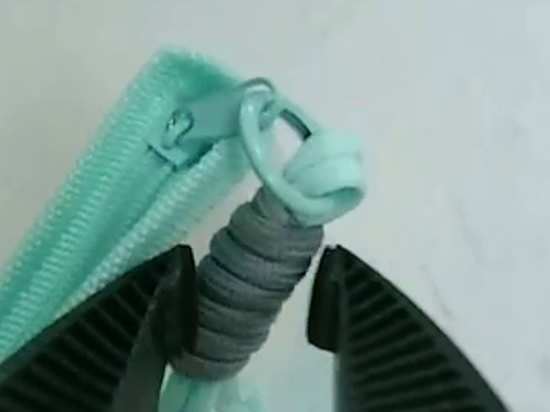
Operator: Is the surface at (379, 391) at a shallower depth than the surface at (297, 339)? (Y/N)
Robot: Y.
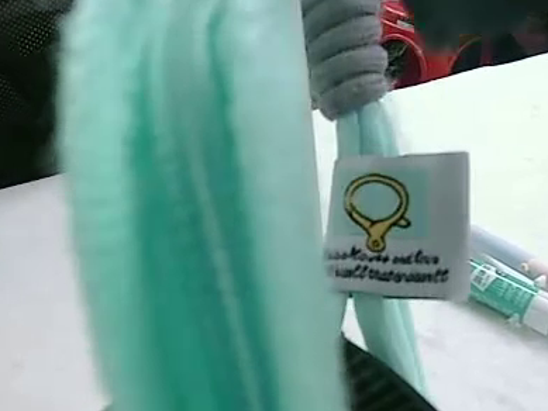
Operator: Is the mint pouch located at (200, 251) at a shallower depth than the surface at (20, 404)? (Y/N)
Robot: Y.
